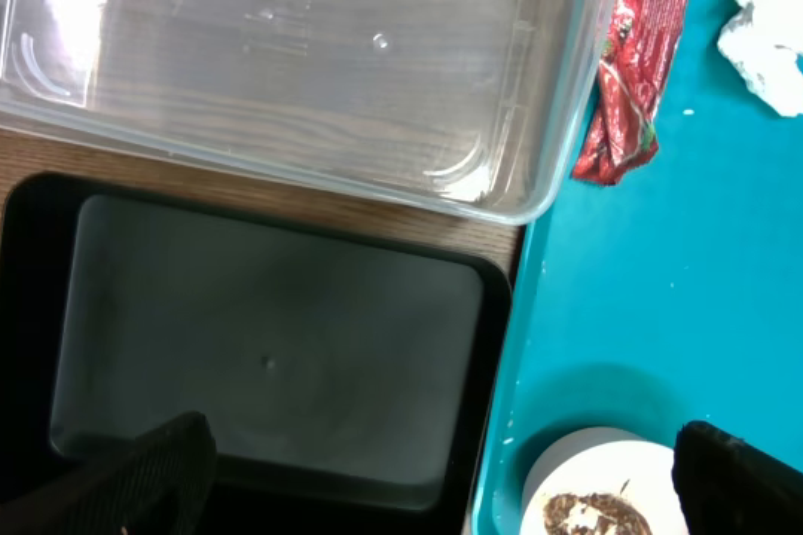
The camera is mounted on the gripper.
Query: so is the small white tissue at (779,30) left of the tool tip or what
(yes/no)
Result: No.
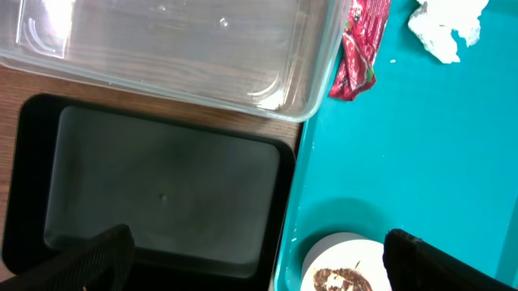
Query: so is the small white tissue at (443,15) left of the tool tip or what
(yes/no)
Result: No.
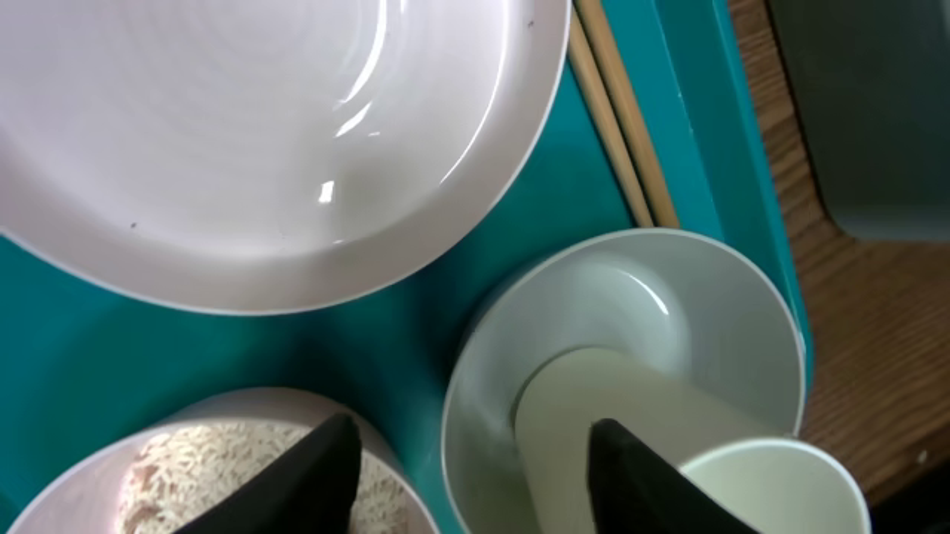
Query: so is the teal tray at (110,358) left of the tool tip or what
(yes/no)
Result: Yes.
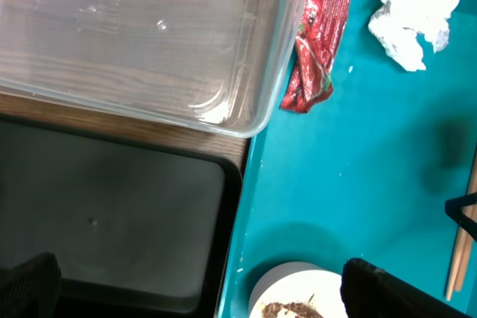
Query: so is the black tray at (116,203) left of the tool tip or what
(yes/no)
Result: Yes.
